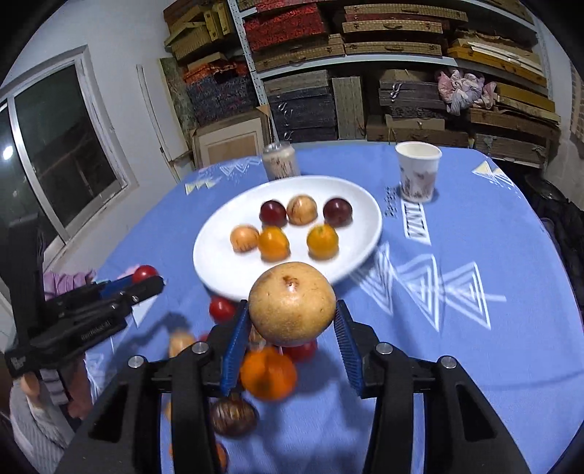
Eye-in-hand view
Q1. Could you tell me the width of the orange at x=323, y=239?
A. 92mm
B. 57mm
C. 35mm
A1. C.

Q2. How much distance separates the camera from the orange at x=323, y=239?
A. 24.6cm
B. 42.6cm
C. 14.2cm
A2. A.

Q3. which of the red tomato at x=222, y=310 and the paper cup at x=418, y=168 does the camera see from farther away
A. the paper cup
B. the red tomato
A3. A.

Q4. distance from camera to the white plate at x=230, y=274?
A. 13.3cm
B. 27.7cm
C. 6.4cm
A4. B.

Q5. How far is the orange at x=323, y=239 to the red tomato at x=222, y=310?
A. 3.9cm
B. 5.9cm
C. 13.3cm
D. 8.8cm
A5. C.

